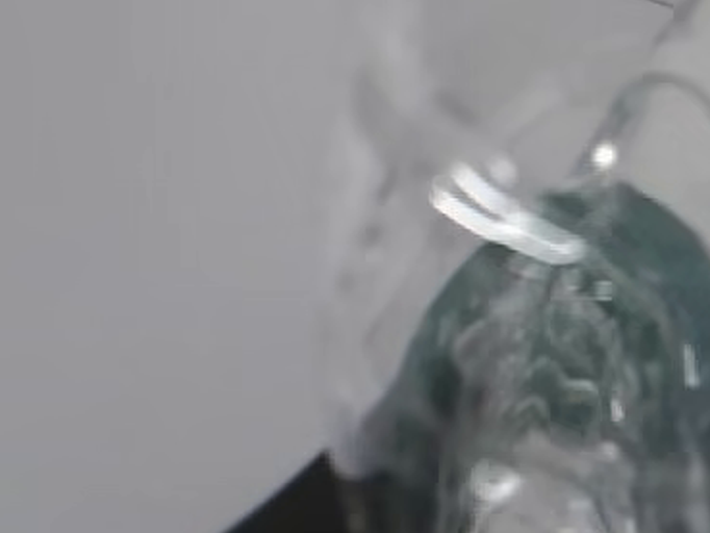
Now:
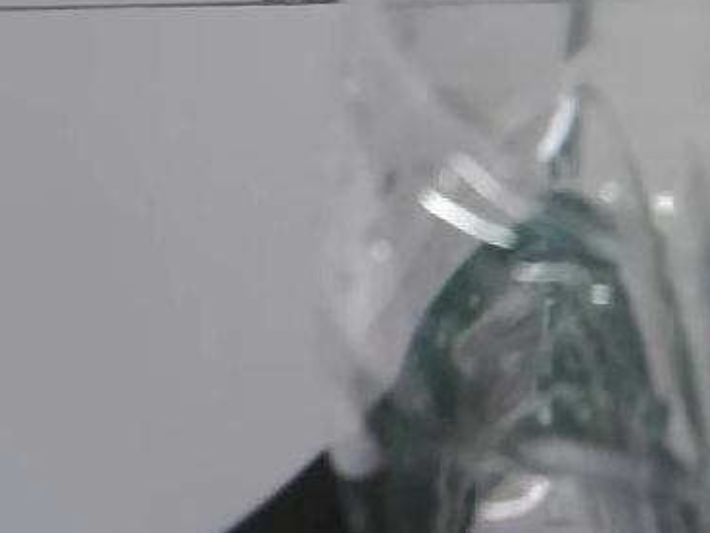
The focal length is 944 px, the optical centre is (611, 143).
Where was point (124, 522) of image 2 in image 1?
out of view
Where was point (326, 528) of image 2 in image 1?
on the gripper
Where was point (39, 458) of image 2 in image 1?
out of view
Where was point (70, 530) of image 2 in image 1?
out of view
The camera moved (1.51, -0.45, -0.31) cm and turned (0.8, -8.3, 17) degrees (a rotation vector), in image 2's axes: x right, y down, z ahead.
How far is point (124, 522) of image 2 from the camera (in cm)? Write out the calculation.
Same point in image 1: out of view, so can't triangulate
Estimated depth ~ 33.3 cm
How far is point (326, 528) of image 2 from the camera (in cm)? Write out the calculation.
Same point in image 1: it moves with the camera, so can't triangulate
Estimated depth ~ 7.8 cm
